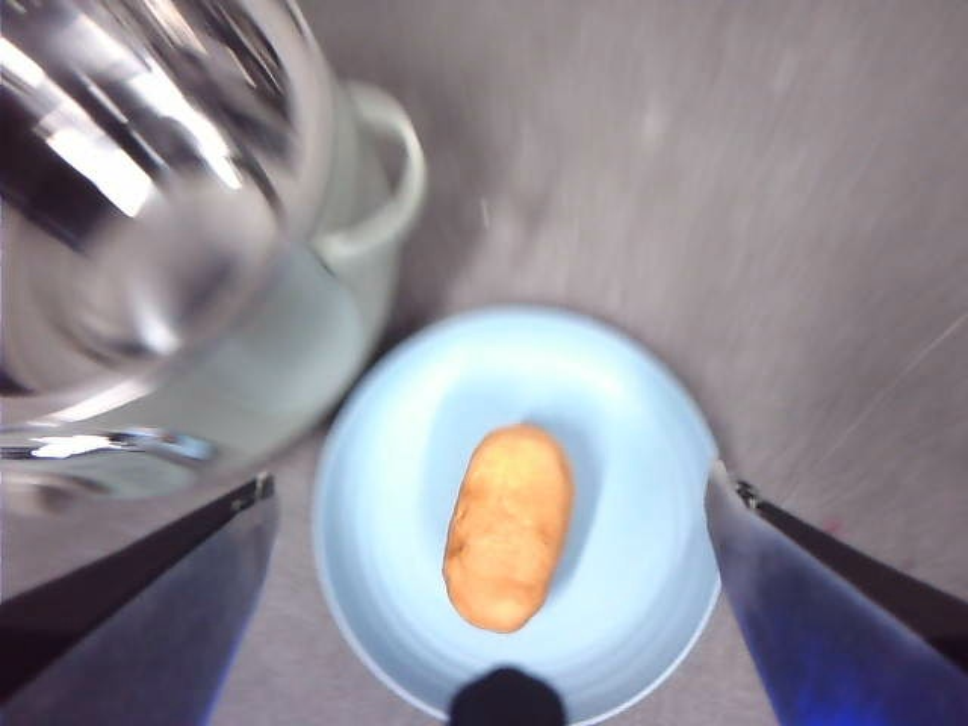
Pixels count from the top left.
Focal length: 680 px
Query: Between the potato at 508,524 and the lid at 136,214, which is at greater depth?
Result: It would be the lid.
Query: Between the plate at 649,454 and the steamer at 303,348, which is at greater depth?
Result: It would be the plate.
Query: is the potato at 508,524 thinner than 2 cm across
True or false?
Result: False.
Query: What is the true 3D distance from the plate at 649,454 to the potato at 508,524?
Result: Approximately 9.6 cm.
